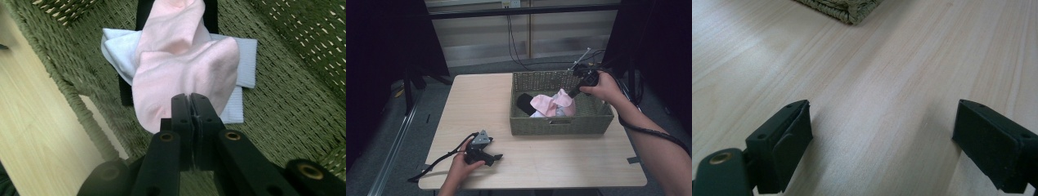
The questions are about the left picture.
<question>Need depth of the pink cloth at (179, 69) from the camera. No need to be exact. Spell it out.</question>
<answer>one hundred forty-two millimetres</answer>
<question>how far the pink cloth at (179, 69) from the spot at (92, 105)
No need to be exact. Spell it out.</question>
<answer>one hundred eighty-six millimetres</answer>
<question>For this image, determine the depth of the spot at (83, 60). No need to be exact. Spell it out.</question>
<answer>two hundred fifty-four millimetres</answer>
<question>Is the camera closer to the spot at (295, 71) than to the spot at (49, 36)?</question>
<answer>no</answer>
<question>How far away from the viewer does the spot at (92, 105) sit? No need to be exact. Spell it out.</question>
<answer>two hundred seventy-two millimetres</answer>
<question>What's the distance between the spot at (49, 36) and the spot at (328, 79)? No need to be exact. Spell it out.</question>
<answer>three hundred forty-six millimetres</answer>
<question>The spot at (187, 19) — depth? No need to be exact. Spell it out.</question>
<answer>one hundred ninety-three millimetres</answer>
<question>Could you estimate how far the spot at (328, 79) is from the camera? No need to be exact. Spell it out.</question>
<answer>two hundred thirty millimetres</answer>
